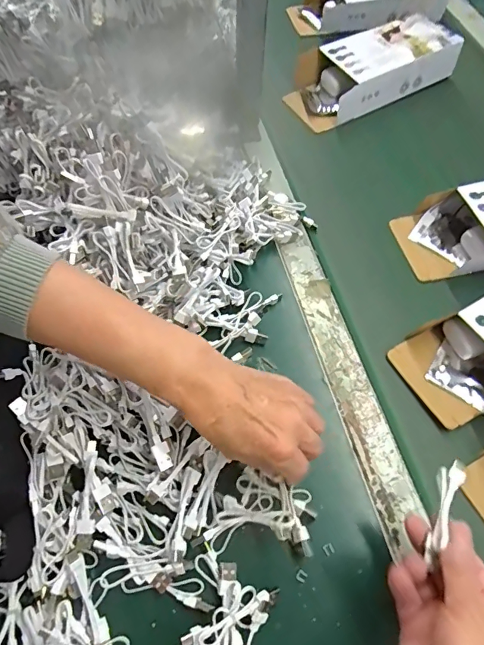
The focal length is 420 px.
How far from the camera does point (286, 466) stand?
0.309 m

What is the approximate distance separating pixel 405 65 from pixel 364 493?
1.853ft

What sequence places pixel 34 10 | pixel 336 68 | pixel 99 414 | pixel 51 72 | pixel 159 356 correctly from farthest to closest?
pixel 336 68, pixel 51 72, pixel 34 10, pixel 99 414, pixel 159 356

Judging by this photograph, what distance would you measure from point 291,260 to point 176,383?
0.252m

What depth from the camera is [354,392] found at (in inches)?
16.68

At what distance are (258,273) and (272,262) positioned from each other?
0.024 metres

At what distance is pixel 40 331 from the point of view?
0.932ft

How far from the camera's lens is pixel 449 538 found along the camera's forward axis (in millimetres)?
291

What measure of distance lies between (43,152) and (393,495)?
48.9 centimetres

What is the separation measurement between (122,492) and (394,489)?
23.8 centimetres

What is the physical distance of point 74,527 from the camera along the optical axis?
1.123 ft

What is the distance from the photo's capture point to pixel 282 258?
1.613 ft

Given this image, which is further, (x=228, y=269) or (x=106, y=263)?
(x=228, y=269)

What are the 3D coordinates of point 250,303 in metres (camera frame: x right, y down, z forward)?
(0.009, -0.021, 0.449)

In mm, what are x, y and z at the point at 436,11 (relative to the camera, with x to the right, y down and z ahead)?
(323, -519, 703)

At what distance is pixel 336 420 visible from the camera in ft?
1.309

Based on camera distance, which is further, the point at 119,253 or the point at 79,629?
the point at 119,253

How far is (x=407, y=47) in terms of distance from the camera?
604mm

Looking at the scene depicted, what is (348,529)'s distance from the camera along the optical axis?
363mm

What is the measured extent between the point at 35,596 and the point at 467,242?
1.772 ft

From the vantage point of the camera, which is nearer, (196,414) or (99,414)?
(196,414)

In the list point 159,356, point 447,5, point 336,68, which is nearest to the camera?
point 159,356

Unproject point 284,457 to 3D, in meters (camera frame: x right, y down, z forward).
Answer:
(0.030, 0.095, 0.302)
